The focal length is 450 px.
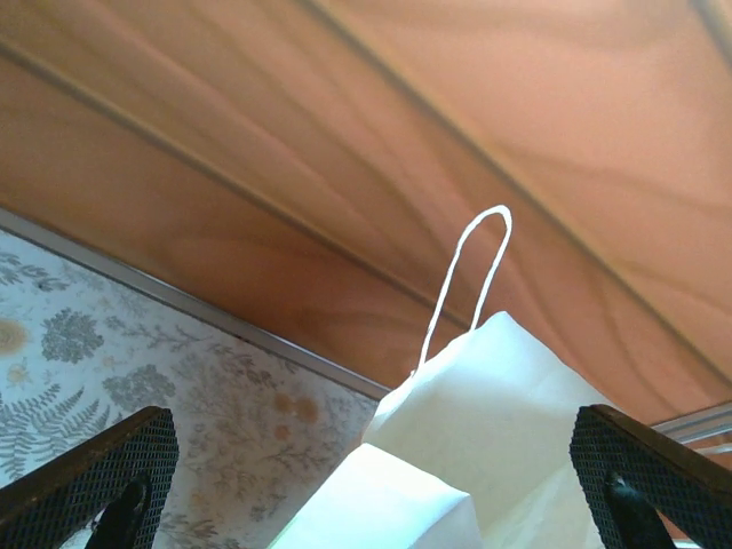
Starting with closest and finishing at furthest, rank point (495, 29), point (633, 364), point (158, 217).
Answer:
point (495, 29), point (158, 217), point (633, 364)

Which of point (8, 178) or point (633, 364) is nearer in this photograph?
point (8, 178)

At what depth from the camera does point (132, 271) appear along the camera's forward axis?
0.56 m

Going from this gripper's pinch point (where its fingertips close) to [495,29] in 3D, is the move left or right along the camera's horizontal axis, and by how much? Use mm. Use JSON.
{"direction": "right", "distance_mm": 105}

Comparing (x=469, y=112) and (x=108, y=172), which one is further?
(x=108, y=172)

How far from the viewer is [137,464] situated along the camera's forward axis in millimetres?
81

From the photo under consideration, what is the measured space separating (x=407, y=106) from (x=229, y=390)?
392mm

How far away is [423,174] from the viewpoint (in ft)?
1.56

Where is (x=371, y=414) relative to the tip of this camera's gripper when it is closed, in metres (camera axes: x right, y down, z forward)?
(0.005, 0.187, 0.598)

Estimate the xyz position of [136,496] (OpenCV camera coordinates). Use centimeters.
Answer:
(-4.3, 4.2, 8.3)

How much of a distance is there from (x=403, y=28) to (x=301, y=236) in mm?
257

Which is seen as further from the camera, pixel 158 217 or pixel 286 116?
pixel 158 217

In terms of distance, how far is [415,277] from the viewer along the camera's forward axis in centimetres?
59.0

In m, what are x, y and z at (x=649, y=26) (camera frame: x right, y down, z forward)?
(0.229, -0.200, 0.358)

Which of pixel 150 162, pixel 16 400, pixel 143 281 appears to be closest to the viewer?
pixel 16 400

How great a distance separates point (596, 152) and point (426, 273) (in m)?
0.24

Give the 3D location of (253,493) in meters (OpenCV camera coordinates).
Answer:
(-0.129, 0.251, 0.506)

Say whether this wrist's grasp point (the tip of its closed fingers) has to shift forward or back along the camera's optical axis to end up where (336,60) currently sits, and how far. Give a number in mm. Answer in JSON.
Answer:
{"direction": "forward", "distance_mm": 294}

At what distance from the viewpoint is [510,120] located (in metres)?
0.43

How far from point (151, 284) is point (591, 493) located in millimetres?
580

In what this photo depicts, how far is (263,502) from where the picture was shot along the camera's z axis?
508mm

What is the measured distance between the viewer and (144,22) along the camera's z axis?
1.213 feet

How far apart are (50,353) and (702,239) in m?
0.73

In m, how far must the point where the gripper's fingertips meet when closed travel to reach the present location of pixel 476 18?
0.37

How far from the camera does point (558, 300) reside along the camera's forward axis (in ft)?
2.01

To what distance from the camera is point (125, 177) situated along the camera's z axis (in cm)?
48.2

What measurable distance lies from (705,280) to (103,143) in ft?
2.39
